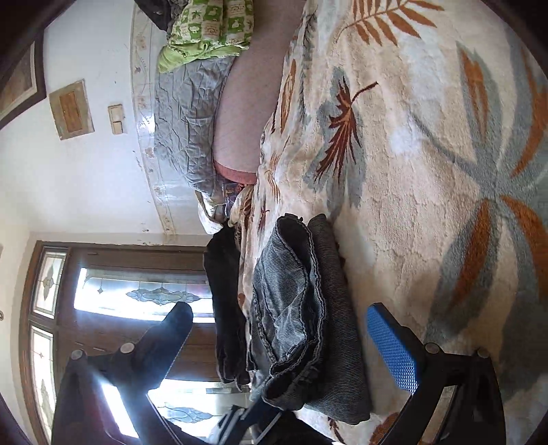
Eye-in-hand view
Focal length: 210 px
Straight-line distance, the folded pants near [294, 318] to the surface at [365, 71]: 9.1 inches.
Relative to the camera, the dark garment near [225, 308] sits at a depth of 31.6 inches.
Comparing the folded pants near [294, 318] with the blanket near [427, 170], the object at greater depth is the folded pants.
